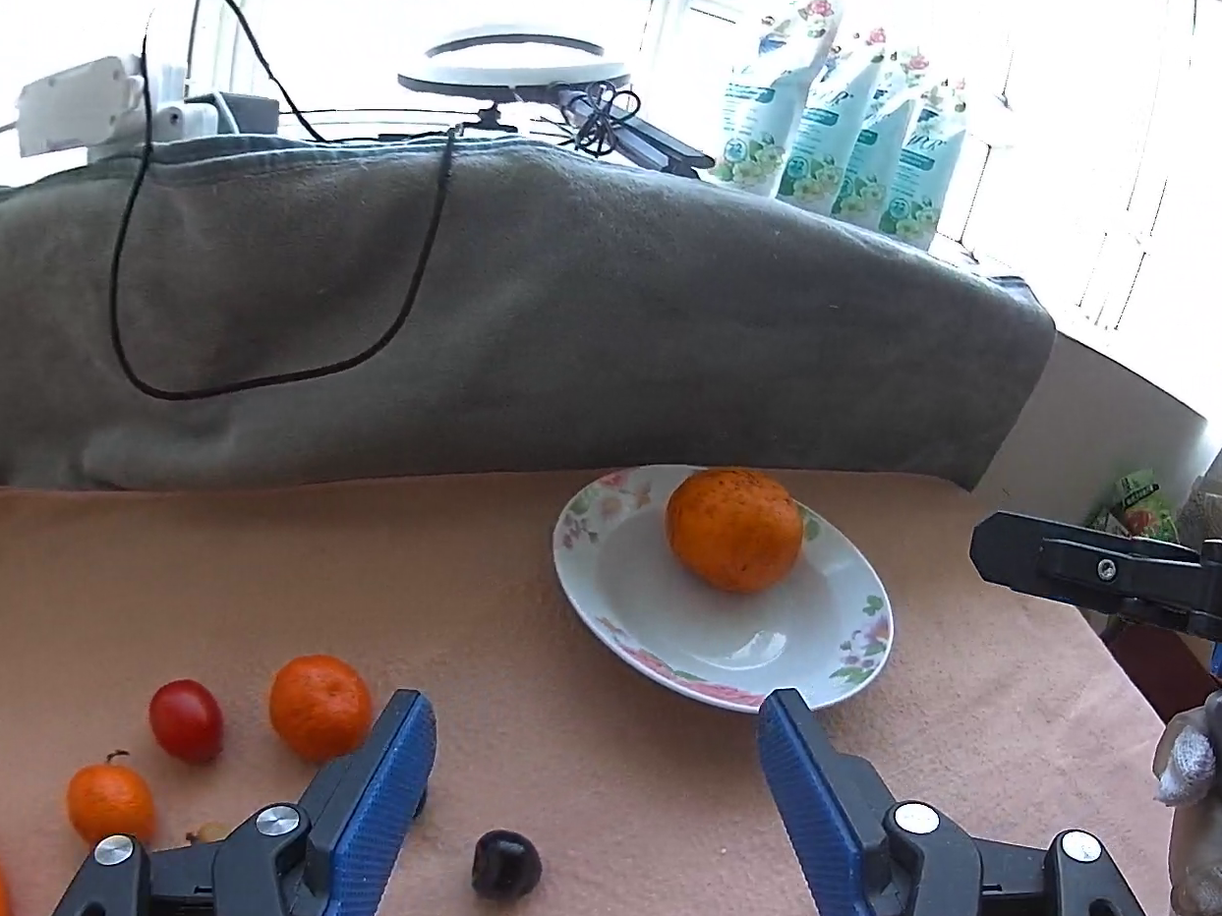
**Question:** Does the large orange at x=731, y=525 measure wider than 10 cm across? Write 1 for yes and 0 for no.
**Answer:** 0

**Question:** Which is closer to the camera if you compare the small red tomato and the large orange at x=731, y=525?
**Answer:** the small red tomato

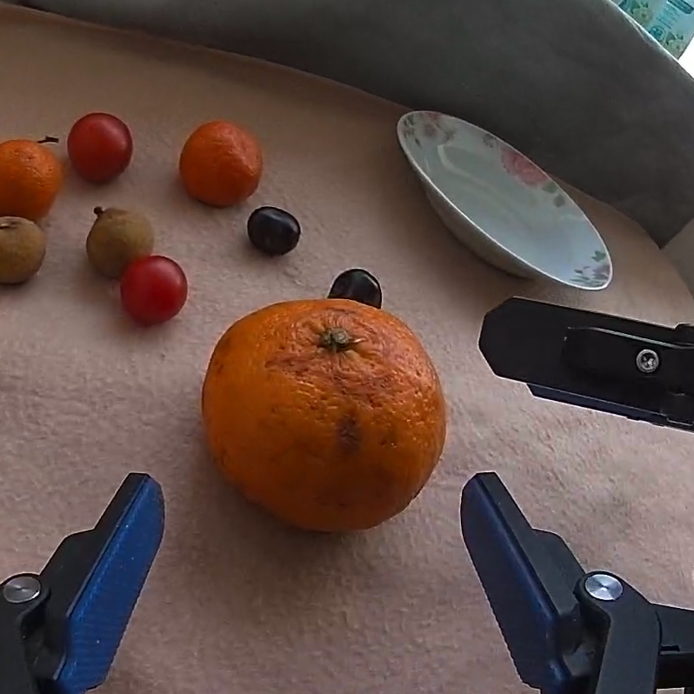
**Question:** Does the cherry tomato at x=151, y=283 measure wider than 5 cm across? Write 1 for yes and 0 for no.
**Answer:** 0

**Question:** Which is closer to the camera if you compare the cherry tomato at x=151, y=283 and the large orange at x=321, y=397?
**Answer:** the large orange

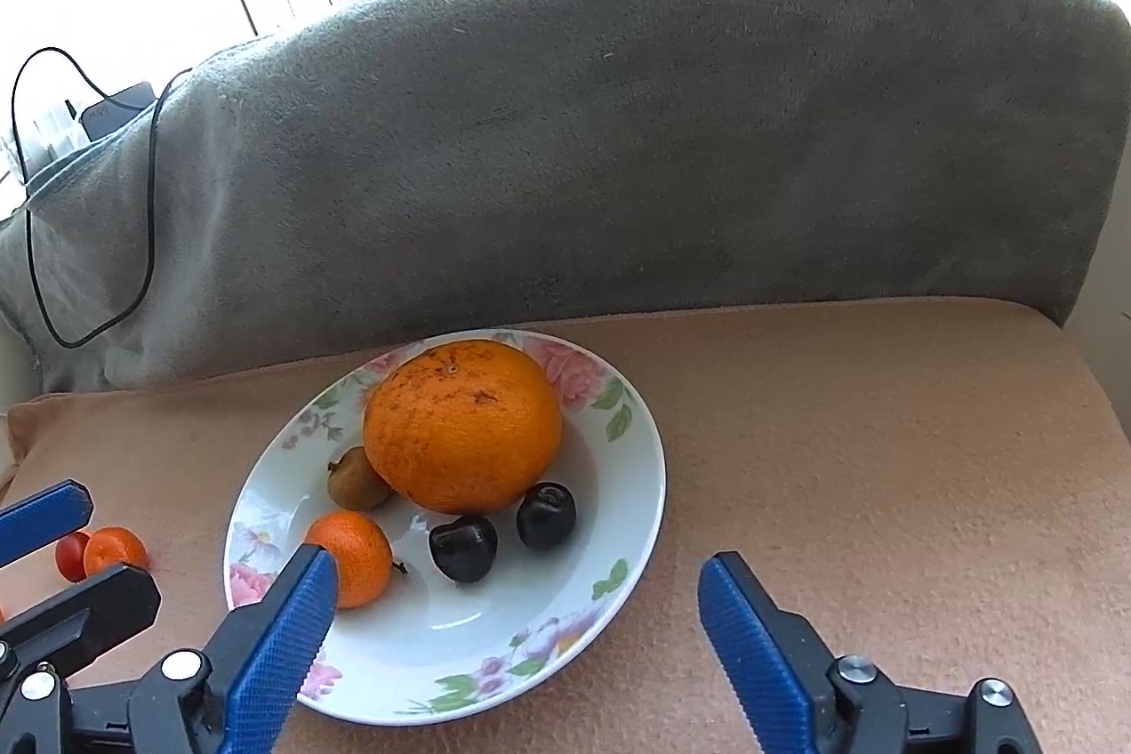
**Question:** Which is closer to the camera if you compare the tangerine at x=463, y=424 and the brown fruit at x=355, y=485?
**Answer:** the tangerine

